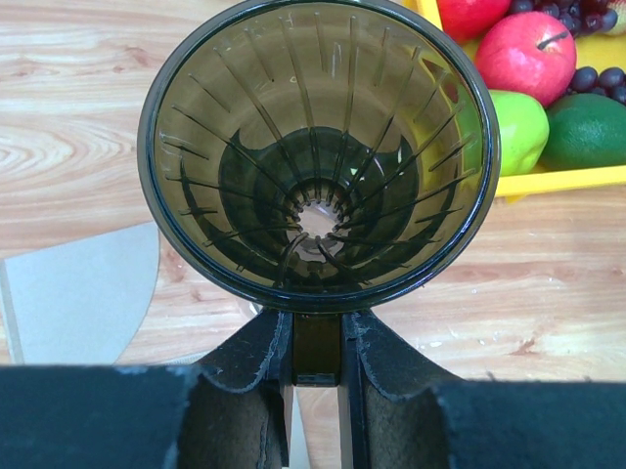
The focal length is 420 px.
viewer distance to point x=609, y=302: 34.7 centimeters
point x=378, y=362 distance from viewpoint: 7.8 centimeters
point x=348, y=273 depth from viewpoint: 13.4 centimeters
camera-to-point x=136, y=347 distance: 30.5 centimeters
